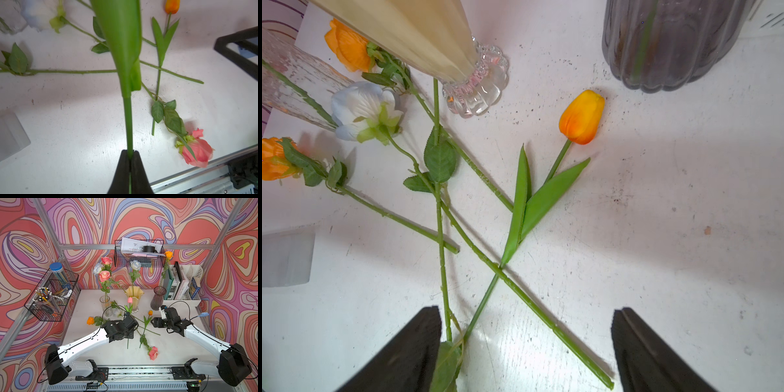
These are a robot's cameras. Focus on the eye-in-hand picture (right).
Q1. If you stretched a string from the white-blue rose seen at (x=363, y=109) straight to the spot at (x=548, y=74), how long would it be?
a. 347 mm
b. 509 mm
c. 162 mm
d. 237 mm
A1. d.

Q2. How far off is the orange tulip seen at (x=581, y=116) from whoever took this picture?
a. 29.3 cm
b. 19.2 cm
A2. b.

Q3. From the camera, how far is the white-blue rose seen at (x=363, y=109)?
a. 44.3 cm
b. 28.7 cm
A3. b.

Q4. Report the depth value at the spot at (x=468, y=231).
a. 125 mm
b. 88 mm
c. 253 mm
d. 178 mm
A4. c.

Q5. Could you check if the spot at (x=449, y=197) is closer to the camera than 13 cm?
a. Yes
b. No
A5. b.

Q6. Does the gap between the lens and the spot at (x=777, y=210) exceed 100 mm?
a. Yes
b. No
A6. a.

